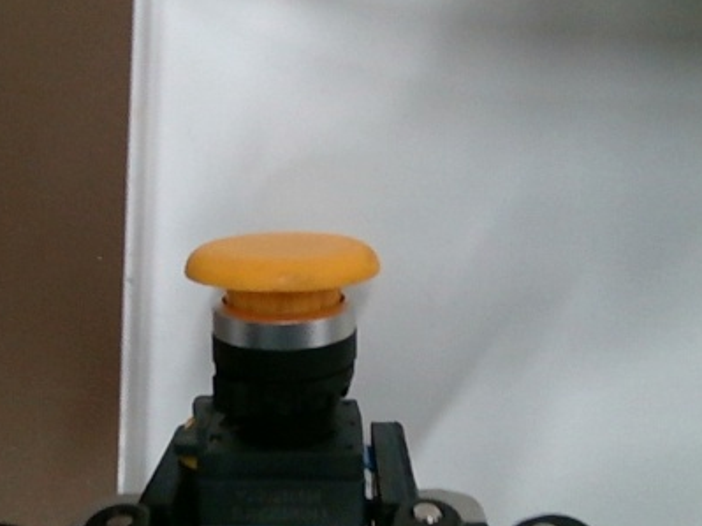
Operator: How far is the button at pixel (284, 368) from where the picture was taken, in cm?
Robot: The button at pixel (284, 368) has a depth from the camera of 14.7 cm.
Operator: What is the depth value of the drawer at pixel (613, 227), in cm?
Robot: The drawer at pixel (613, 227) sits 28.0 cm from the camera.
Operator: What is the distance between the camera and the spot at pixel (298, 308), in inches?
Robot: The spot at pixel (298, 308) appears at a camera distance of 6.0 in.
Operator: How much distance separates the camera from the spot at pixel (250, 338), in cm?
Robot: In this image, the depth of the spot at pixel (250, 338) is roughly 14.7 cm.
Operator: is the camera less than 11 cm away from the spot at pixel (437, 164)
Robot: no
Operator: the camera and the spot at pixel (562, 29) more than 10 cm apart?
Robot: yes
